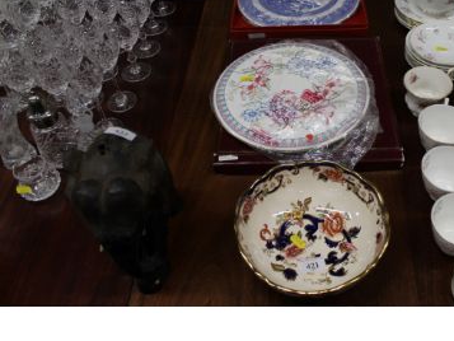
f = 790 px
The blue and orange floral bowl near (312, 228) appears at a camera distance of 1.21 metres.
The distance from the camera to the floral patterned cake plate near (291, 97) is 1.35 metres.
The floral patterned cake plate near (291, 97) lies at a distance from the blue and orange floral bowl near (312, 228) of about 0.25 metres.
From the viewpoint of this photo, the red presentation box near (370, 162) is 1.26 metres away.
